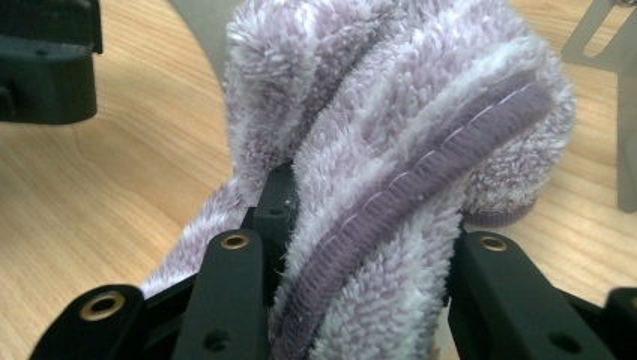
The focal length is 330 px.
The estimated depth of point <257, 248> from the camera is 7 centimetres.
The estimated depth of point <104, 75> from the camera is 19 centimetres.
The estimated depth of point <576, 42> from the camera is 18 centimetres.
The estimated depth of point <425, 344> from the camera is 7 centimetres.
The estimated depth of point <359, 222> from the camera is 7 centimetres.
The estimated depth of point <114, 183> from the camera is 15 centimetres.
